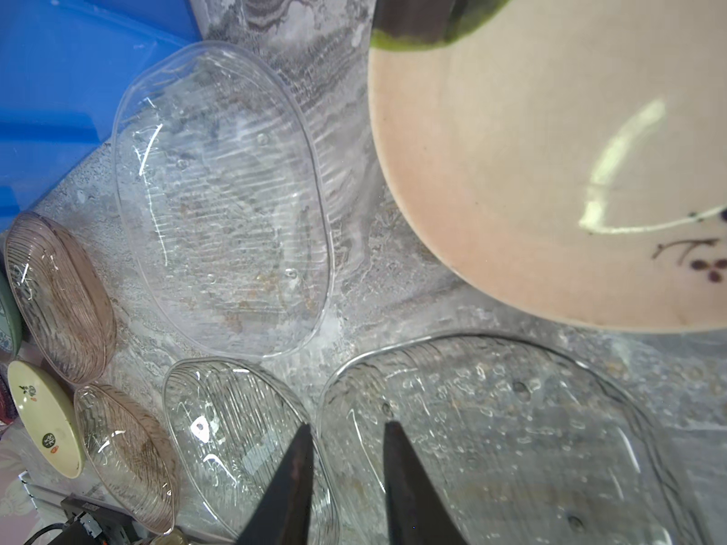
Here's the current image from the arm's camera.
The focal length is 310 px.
- Would the horizontal pixel coordinate of the centre be smaller than that of the cream plate located at (576, 127)?
- yes
- Which way should the cream plate located at (576, 127) be pushed to move it toward the middle of the photo, right or left?
- left
